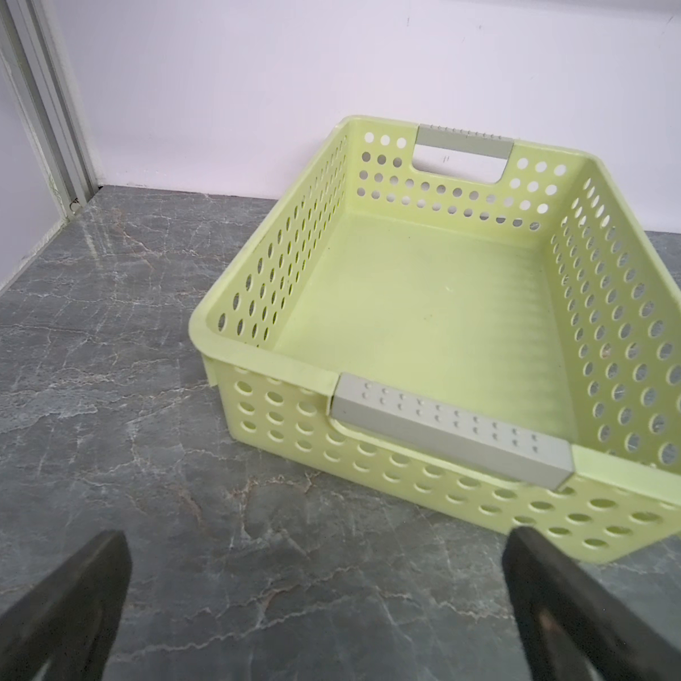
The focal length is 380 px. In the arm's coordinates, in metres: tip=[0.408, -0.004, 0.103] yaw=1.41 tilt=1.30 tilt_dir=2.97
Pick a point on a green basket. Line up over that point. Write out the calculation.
Green basket: at (448, 339)
Going straight down, the gripper lands at: (295, 649)
Gap right in the image: about 0.105 m
Gap up in the image: about 0.164 m
Image right, in the arm's axes = (cos(yaw), sin(yaw)) = (cos(1.41), sin(1.41)) = (0.160, 0.987)
Image up, in the arm's axes = (-sin(yaw), cos(yaw)) = (-0.987, 0.160)
Move = gap right * image right + gap up * image up = 0.105 * (0.160, 0.987) + 0.164 * (-0.987, 0.160) = (-0.145, 0.130) m
Goal = tip + move = (0.408, -0.004) + (-0.145, 0.130) = (0.263, 0.126) m
Distance to move = sqrt((-0.145)^2 + 0.130^2) = 0.195 m
Lined up already (within 0.02 m)? 0.195 >= 0.02, so no
